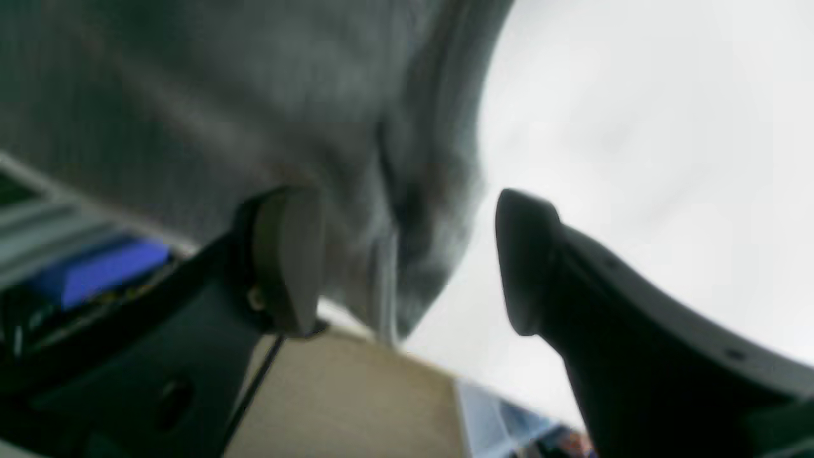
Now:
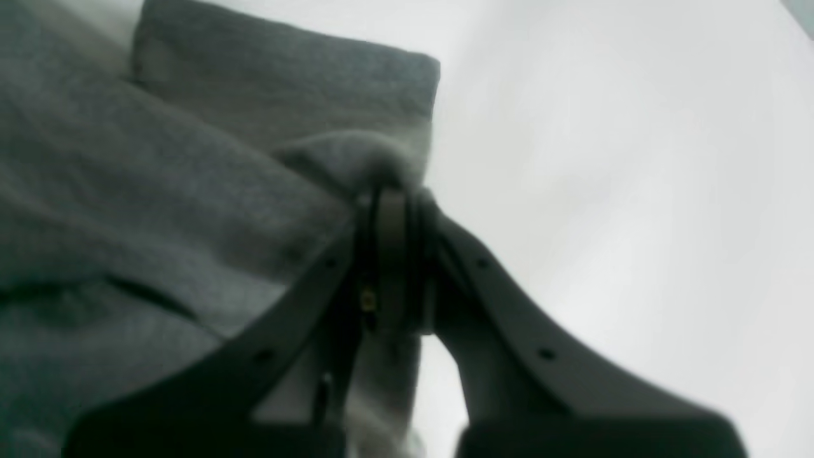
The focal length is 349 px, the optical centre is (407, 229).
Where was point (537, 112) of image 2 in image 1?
out of view
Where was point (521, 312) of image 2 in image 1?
on the gripper
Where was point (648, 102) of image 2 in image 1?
out of view
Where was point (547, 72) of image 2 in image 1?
out of view
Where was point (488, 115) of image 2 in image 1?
out of view
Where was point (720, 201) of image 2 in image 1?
out of view
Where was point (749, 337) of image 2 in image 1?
out of view
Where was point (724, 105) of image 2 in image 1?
out of view
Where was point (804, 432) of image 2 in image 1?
out of view
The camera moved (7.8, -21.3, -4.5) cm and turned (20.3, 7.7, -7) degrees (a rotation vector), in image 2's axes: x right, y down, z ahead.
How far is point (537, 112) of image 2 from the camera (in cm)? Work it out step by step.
Same point in image 1: out of view, so can't triangulate
Depth by eye: about 23.9 cm
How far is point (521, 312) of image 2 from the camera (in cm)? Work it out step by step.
Same point in image 1: it moves with the camera, so can't triangulate
Depth by eye: about 6.8 cm
